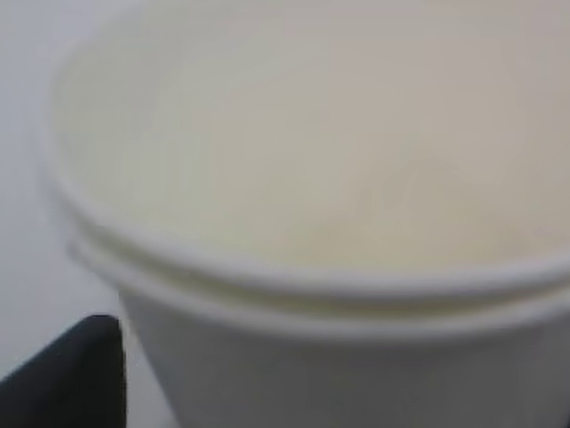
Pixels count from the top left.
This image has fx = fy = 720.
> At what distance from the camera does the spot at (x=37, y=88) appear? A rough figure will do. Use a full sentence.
Along the camera's viewing axis, the spot at (x=37, y=88) is 232 mm out.
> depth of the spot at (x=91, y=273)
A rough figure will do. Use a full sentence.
The camera is separated from the spot at (x=91, y=273) by 169 mm.
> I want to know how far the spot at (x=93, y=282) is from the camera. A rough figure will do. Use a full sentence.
In camera coordinates, the spot at (x=93, y=282) has a depth of 168 mm.
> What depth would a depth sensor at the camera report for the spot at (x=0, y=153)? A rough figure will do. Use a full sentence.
The depth at the spot at (x=0, y=153) is 206 mm.
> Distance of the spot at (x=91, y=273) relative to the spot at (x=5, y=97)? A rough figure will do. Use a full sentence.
The straight-line distance between the spot at (x=5, y=97) and the spot at (x=91, y=273) is 88 mm.
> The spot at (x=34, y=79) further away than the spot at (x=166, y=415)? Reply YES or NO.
YES.
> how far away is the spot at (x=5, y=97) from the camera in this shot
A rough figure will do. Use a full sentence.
From the viewpoint of this photo, the spot at (x=5, y=97) is 228 mm away.
